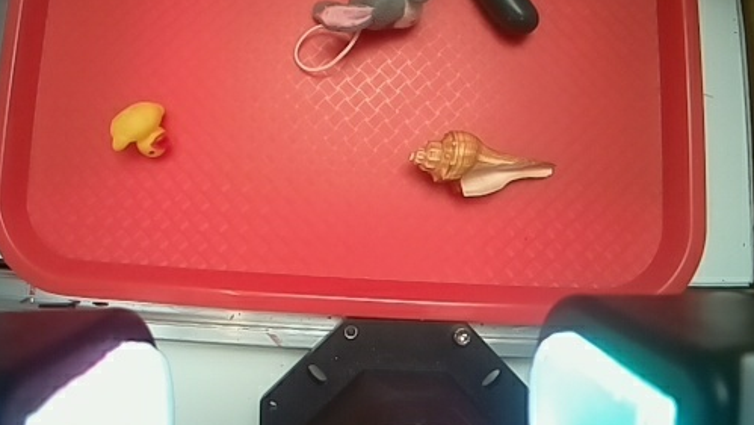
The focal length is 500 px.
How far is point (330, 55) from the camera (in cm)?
30.4
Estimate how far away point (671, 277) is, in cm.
27.7
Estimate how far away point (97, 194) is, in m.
0.299
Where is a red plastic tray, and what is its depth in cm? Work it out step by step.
Position in the image: (325, 230)
Opposite edges: (4, 45), (700, 80)
Apparent size = √((700 − 4)² + (80 − 45)²) = 697 px
Actual size ≈ 42.3 cm
Distance from the camera = focal length × actual size ÷ apparent size = 500 × 42.3 ÷ 697 = 30.3 cm
